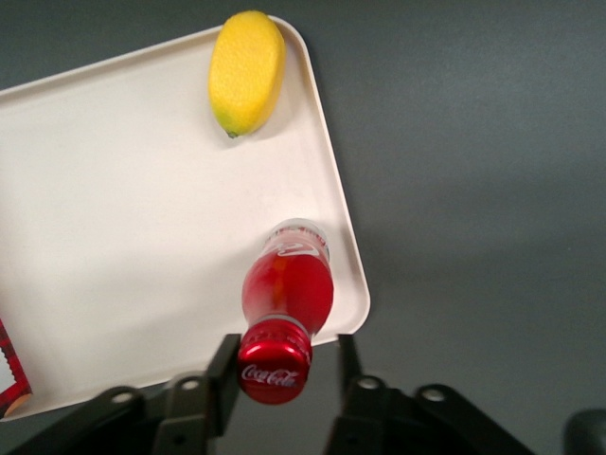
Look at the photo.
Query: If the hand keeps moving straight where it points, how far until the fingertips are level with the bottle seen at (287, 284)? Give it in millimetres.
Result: 28 millimetres
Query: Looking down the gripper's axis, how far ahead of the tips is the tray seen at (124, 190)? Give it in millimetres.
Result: 146 millimetres
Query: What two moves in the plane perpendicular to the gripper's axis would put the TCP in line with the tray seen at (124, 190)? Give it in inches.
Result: 5.4 inches left; 2.6 inches up
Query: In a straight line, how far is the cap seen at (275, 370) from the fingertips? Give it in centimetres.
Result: 2.3 centimetres
